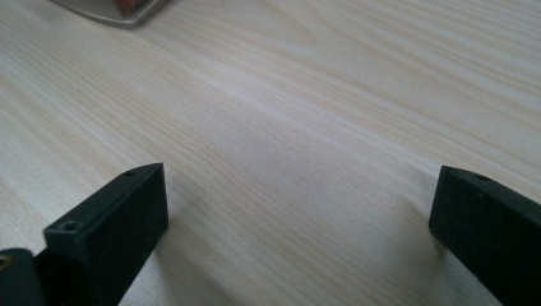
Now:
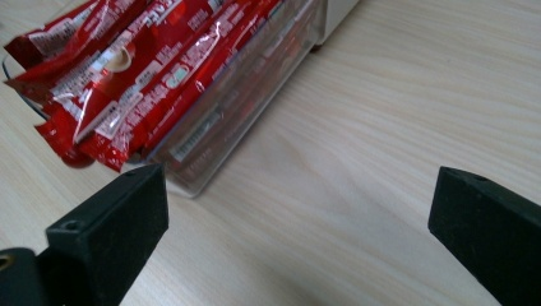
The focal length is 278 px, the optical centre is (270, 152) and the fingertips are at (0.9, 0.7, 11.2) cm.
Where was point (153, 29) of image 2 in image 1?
out of view
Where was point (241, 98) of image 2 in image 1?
out of view
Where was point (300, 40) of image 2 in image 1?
out of view
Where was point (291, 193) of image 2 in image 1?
[249, 26]
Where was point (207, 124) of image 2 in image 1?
out of view
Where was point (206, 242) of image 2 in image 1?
[143, 69]
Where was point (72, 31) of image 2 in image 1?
out of view
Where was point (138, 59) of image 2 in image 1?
out of view
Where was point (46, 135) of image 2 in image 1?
out of view
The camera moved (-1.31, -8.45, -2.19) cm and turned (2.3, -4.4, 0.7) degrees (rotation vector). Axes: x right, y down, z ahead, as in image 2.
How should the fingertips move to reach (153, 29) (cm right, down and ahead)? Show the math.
Match in image 1: out of view, so can't triangulate
Depth: about 14.2 cm
Right of the camera = (x - centre x) * depth / focal length = (153 - 270) * 14.2 / 278 = -6.0 cm
Down from the camera = (y - centre y) * depth / focal length = (29 - 152) * 14.2 / 278 = -6.3 cm
Offset = (right, down, depth) - fingertips = (-6.0, -6.3, 14.2) - (0.9, 0.7, 11.2) = (-6.9, -7.0, 3.0) cm
If I closed now, would that point be between the fingertips? no
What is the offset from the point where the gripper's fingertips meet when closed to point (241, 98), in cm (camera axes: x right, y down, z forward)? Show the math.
Match in image 1: out of view, so can't triangulate
Depth: about 15.7 cm
Right of the camera = (x - centre x) * depth / focal length = (241 - 270) * 15.7 / 278 = -1.6 cm
Down from the camera = (y - centre y) * depth / focal length = (98 - 152) * 15.7 / 278 = -3.0 cm
Offset = (right, down, depth) - fingertips = (-1.6, -3.0, 15.7) - (0.9, 0.7, 11.2) = (-2.5, -3.7, 4.5) cm
If I closed now, would that point be between the fingertips? no
